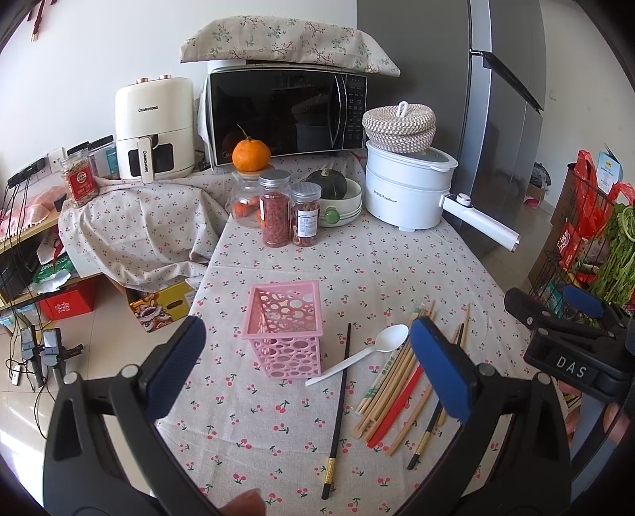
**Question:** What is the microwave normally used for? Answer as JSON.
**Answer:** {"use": "heating food"}

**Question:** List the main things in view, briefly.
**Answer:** Microwave, air fryer, fridge, white pot, jars, basket, spoon, chopsticks

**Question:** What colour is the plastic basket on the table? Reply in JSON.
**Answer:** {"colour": "pink"}

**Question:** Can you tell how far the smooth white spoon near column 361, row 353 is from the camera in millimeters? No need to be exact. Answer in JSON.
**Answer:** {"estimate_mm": 291}

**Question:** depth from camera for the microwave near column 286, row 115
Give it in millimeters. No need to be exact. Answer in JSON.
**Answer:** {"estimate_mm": 566}

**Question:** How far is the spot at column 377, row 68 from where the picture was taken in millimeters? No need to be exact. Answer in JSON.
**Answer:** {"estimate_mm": 529}

